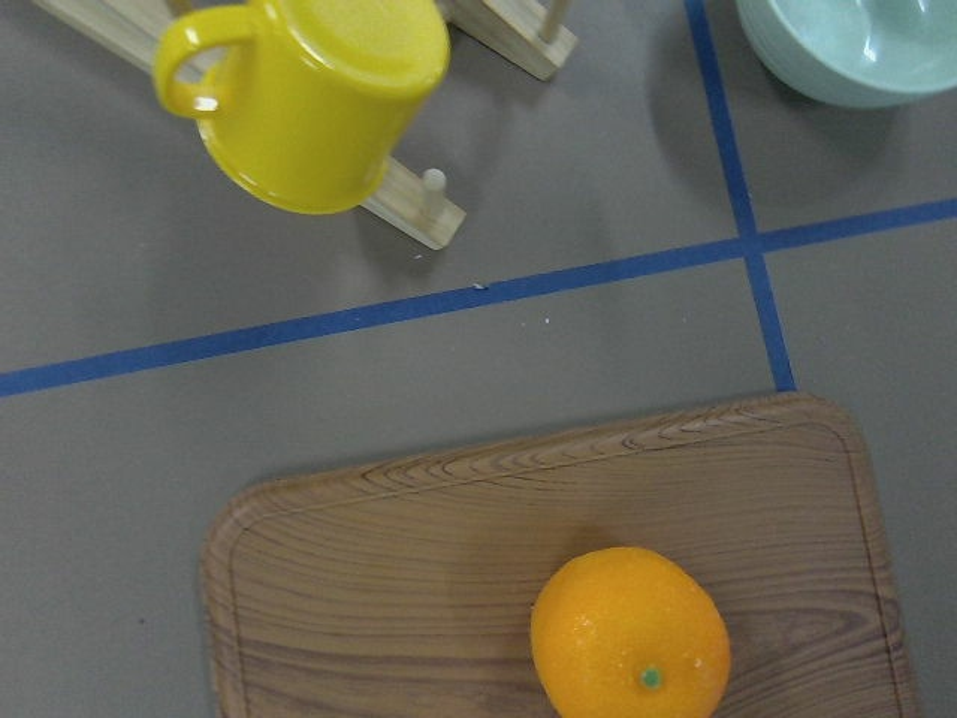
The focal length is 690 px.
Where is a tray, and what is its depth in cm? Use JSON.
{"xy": [370, 590], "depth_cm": 29.3}
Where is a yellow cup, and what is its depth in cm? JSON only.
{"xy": [310, 97], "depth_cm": 21.9}
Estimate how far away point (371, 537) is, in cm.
29.5
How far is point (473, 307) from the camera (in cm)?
32.4
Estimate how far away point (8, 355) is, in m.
0.300
